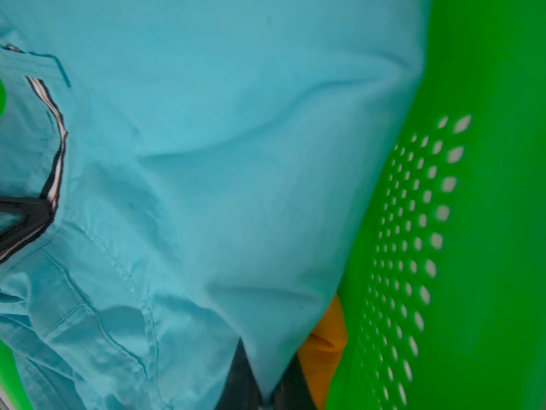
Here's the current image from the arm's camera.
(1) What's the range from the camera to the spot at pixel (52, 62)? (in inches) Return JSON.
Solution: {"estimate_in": 4}
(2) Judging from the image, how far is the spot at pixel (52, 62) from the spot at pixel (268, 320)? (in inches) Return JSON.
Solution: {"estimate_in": 6}
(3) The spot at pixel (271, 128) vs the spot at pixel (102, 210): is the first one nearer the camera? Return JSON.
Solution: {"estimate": true}
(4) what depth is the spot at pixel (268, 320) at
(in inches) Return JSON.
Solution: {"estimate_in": 3}
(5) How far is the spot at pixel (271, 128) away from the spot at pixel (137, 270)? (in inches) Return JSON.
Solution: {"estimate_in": 5}
